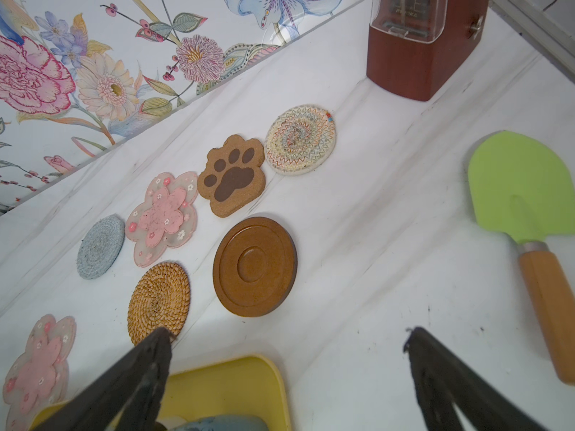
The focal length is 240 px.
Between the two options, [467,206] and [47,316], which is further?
[47,316]

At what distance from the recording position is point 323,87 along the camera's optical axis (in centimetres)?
34.7

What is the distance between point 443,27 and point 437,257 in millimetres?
203

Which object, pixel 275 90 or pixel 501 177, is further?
pixel 275 90

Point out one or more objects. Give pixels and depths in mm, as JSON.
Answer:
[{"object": "wooden handle", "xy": [560, 313], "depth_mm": 164}]

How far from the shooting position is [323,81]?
1.152 feet

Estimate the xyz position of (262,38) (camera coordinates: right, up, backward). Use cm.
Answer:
(-4.8, 31.4, -44.2)

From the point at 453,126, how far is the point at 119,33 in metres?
0.526

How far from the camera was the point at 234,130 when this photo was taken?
0.388m

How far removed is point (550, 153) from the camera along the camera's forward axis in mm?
212

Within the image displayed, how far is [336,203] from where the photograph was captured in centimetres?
28.2

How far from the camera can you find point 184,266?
0.339 m

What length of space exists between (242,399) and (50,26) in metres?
0.581

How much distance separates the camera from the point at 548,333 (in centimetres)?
16.6

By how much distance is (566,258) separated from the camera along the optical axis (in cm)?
19.2

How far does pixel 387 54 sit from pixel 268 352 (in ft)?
1.089

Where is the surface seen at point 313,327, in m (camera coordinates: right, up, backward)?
(0.026, -0.105, -0.249)

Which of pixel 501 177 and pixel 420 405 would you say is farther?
pixel 501 177
